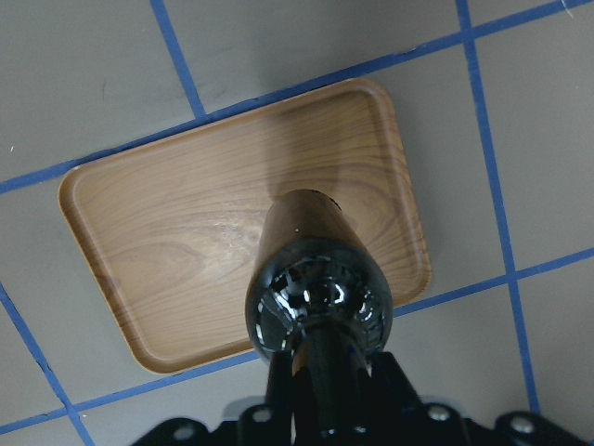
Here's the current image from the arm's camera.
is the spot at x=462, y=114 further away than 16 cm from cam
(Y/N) Y
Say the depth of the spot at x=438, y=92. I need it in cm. 38.4
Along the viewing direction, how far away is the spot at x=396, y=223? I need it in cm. 41.5
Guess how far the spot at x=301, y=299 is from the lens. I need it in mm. 193
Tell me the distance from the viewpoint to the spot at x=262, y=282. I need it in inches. 8.1
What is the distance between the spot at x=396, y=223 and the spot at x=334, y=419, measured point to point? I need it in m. 0.307
